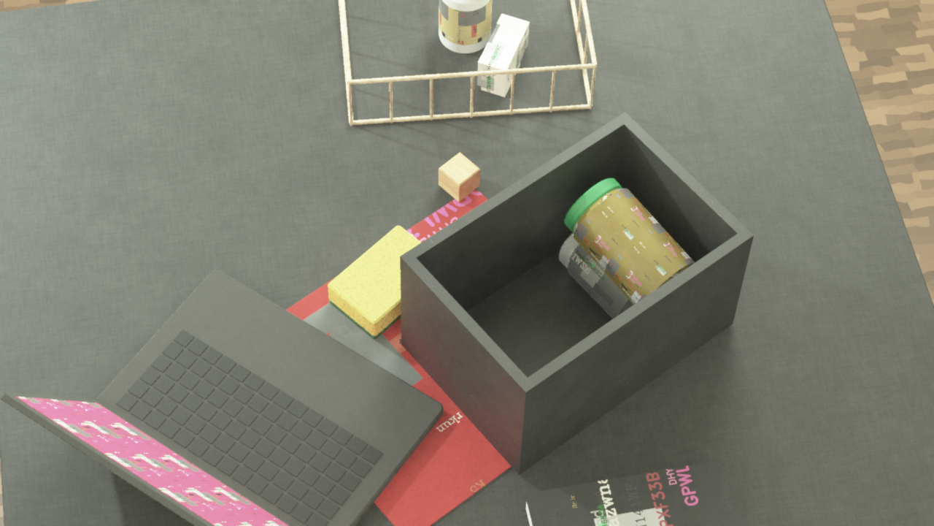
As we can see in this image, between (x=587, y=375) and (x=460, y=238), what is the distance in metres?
0.193

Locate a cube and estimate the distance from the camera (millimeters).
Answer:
(459, 177), 2272 millimeters

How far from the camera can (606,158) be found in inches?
85.60

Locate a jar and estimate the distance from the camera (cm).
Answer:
(625, 239), 209.5 cm

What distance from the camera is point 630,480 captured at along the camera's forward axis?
6.787 feet

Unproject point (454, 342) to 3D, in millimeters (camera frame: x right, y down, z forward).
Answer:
(-12, 80, 2050)

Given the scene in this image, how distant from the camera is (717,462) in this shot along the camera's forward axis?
208.2 centimetres

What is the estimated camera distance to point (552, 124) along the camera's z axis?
2.360m

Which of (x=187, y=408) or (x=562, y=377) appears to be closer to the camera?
(x=562, y=377)

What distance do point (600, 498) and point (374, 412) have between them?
0.839 ft

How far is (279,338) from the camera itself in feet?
7.138

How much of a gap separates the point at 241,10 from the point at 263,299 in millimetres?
423

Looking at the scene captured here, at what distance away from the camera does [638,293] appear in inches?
82.40

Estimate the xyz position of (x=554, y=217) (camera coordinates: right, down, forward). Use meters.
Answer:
(0.095, -0.049, 2.191)

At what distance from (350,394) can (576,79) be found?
1.658ft

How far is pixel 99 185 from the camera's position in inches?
90.57

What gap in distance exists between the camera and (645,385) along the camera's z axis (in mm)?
2164

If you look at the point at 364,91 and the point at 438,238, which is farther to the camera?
the point at 364,91

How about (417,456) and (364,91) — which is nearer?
(417,456)
